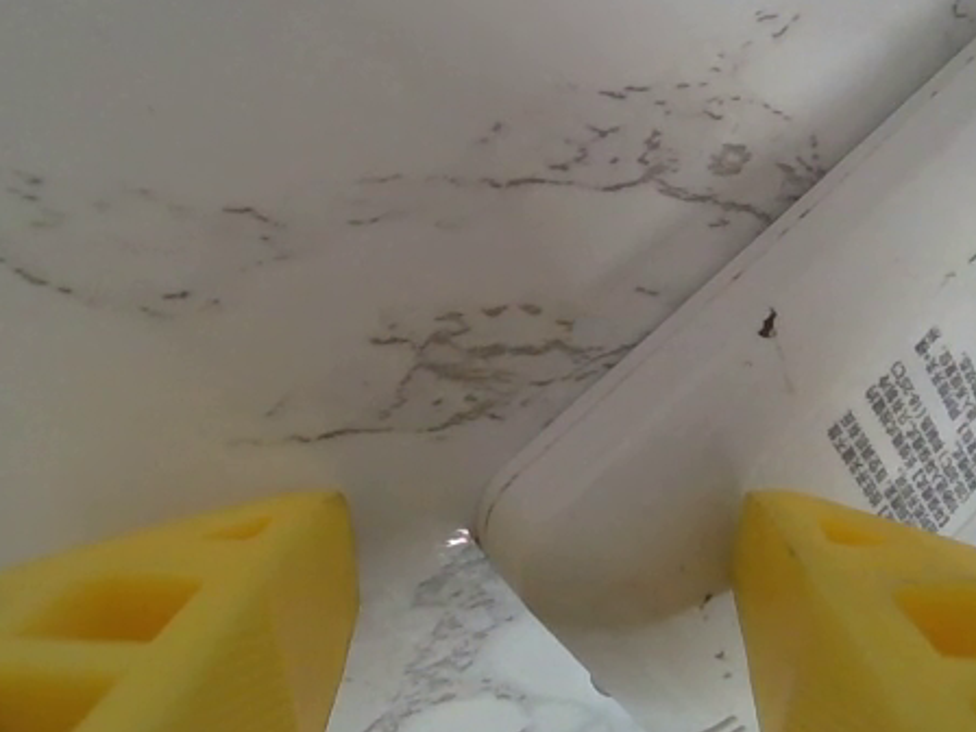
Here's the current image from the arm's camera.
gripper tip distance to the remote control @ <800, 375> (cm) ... 3.3
